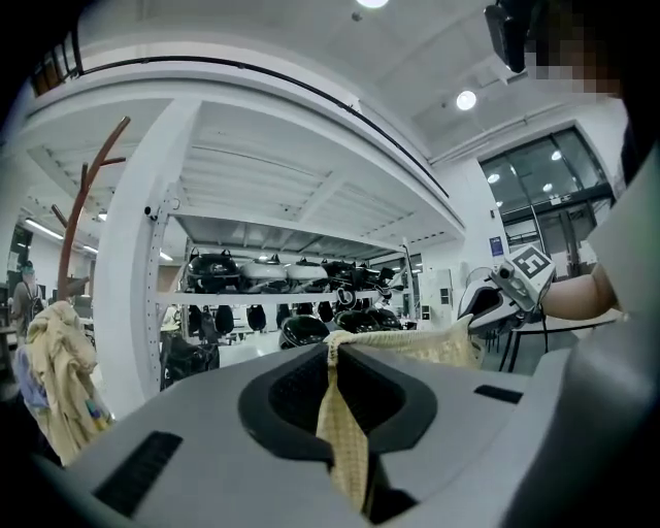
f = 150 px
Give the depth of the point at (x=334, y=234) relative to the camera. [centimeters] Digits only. 106
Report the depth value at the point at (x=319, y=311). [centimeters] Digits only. 161
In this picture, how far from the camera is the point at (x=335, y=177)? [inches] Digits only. 70
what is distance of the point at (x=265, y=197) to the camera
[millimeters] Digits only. 2210
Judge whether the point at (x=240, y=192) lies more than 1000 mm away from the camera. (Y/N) Y
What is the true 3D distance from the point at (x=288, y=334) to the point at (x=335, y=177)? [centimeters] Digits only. 179
